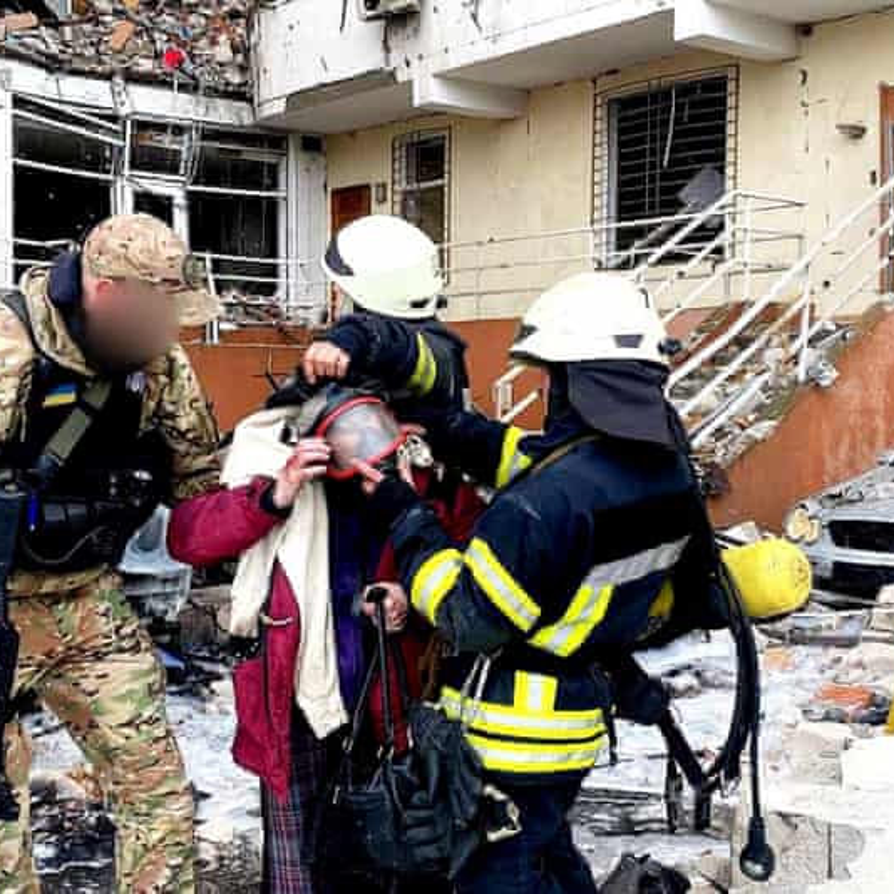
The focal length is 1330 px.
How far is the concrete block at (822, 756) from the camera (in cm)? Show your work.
Endpoints: (783, 739), (855, 738)
True span ≈ 22.1 cm
Apparent span = √((855 − 783)² + (739 − 738)²) = 72 px
Depth = focal length × true span ÷ apparent span = 1330 × 22.1 ÷ 72 = 408.2 cm
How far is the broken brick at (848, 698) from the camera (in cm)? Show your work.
Endpoints: (815, 696), (873, 698)
True span ≈ 26.3 cm
Apparent span = √((873 − 815)² + (698 − 696)²) = 58 px
Depth = focal length × true span ÷ apparent span = 1330 × 26.3 ÷ 58 = 603.1 cm
